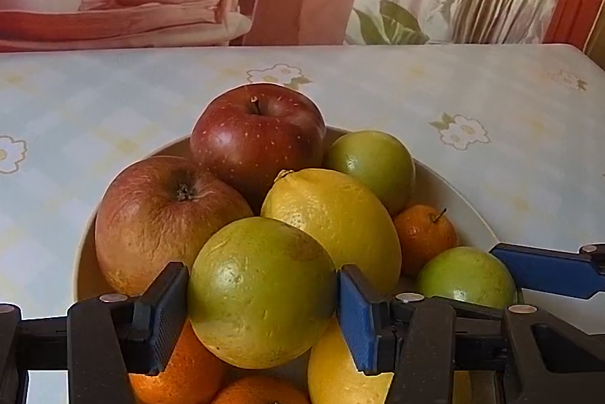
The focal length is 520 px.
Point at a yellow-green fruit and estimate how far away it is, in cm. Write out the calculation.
Position in the image: (325, 203)
Edge pixels: (280, 177), (400, 262)
Apparent size = √((400 − 280)² + (262 − 177)²) = 147 px
Physical size ≈ 5.8 cm
Depth = focal length × physical size / apparent size = 520 × 5.8 / 147 = 20.5 cm
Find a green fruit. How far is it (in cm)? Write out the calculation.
Position in the image: (371, 156)
Edge pixels: (340, 138), (412, 190)
Apparent size = √((412 − 340)² + (190 − 138)²) = 89 px
Physical size ≈ 4.3 cm
Depth = focal length × physical size / apparent size = 520 × 4.3 / 89 = 25.1 cm
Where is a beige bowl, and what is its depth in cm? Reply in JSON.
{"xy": [433, 191], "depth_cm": 26.2}
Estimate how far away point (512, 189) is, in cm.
30.8
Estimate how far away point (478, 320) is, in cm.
9.7
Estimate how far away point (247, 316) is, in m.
0.133
